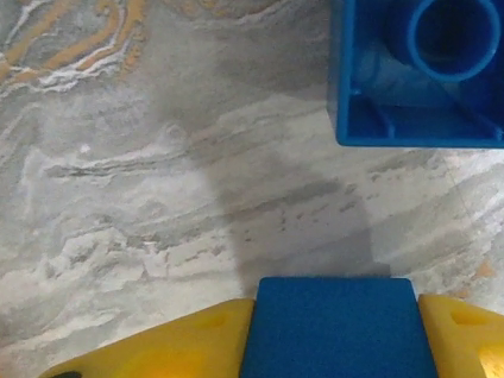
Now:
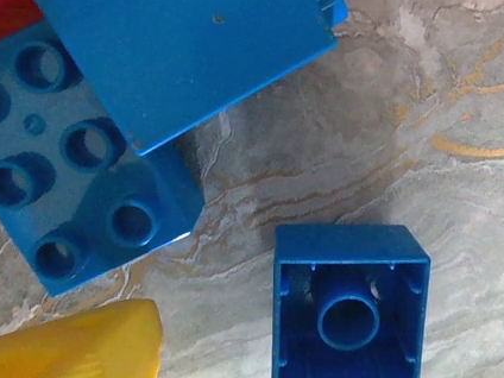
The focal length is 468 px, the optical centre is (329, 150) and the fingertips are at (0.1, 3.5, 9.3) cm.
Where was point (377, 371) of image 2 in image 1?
[483, 125]
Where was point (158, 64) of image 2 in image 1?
out of view
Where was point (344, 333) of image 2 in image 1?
[445, 53]
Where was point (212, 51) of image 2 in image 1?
out of view
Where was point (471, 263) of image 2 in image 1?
out of view
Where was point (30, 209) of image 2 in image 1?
out of view
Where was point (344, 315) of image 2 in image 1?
[439, 32]
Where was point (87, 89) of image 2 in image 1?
out of view
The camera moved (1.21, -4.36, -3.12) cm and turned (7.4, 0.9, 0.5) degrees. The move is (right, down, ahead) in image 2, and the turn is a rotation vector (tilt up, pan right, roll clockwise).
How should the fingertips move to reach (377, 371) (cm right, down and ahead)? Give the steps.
In image 1: (483, 125)
Lens distortion: small
Without the rotation = (483, 125) rotated by (-7.4, -0.9, -0.5) degrees = (475, 184)
Shift in y = 184 − 371 = -187 px
Pixels from centre = 184 − 150 = 34 px
Depth = (focal length × move down − pixels from centre × move ahead) / shift = (468 × (-4.36) − 34 × (-3.12)) / (-187) = (-2040.48 − (-106.08)) / (-187) = -1934.4 / (-187) = 10.3 cm
Right of the camera = (x − centre x) × depth / focal length = (377 − 329) × 10.3 / 468 = 1.1 cm
Down from the camera = (y − centre y) × depth / focal length = (371 − 150) × 10.3 / 468 = 4.9 cm
Offset = (right, down, depth) − fingertips = (1.1, 4.9, 10.3) − (0.1, 3.5, 9.3) = (1.0, 1.4, 1.0) cm
Between the fingers? maybe
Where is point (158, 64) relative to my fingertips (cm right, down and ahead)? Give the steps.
In image 1: out of view, so can't triangulate
Estimated depth ≈ 7.4 cm
Right of the camera = (x − centre x) × depth / focal length = (158 − 329) × 7.4 / 468 = -2.7 cm
Down from the camera = (y − centre y) × depth / focal length = (64 − 150) × 7.4 / 468 = -1.4 cm
Offset = (right, down, depth) − fingertips = (-2.7, -1.4, 7.4) − (0.1, 3.5, 9.3) = (-2.8, -4.9, -1.9) cm
Between the fingers? no
